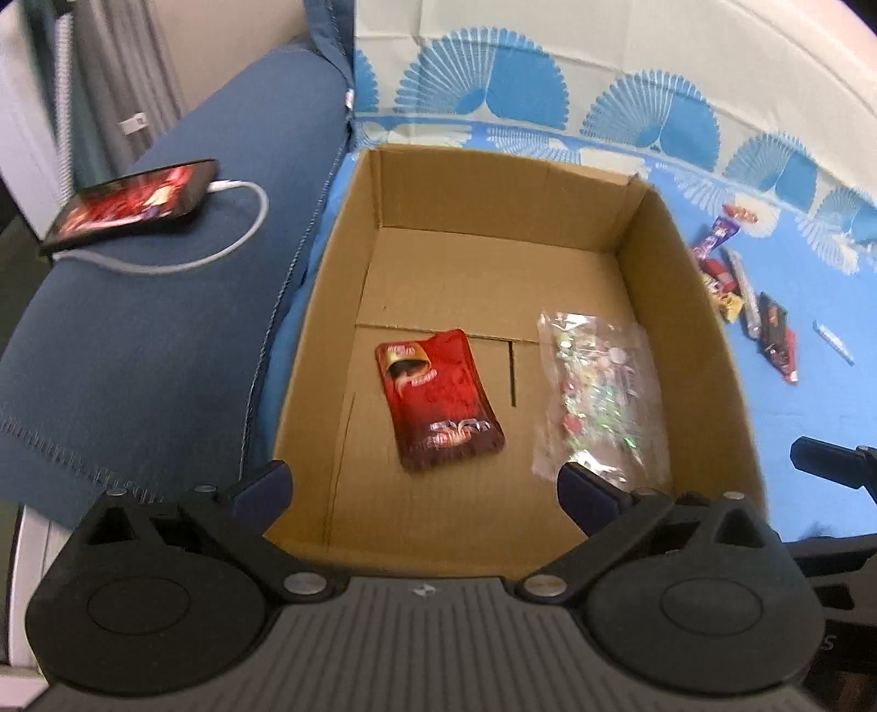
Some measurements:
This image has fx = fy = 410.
Q1. Suppose a coordinate system puts the phone at a lower x than the red pouch. Toward which image side, left or right, does x increase? Format: JSON
A1. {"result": "right"}

Q2. If the arm on the image's left takes whichever of the two is further left, which does it take, the red pouch or the phone? Format: JSON
A2. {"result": "the phone"}

Q3. Suppose the robot wants the cardboard box at (707,329) dead centre in its view. Should it rotate the camera right or left? Format: JSON
A3. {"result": "right"}

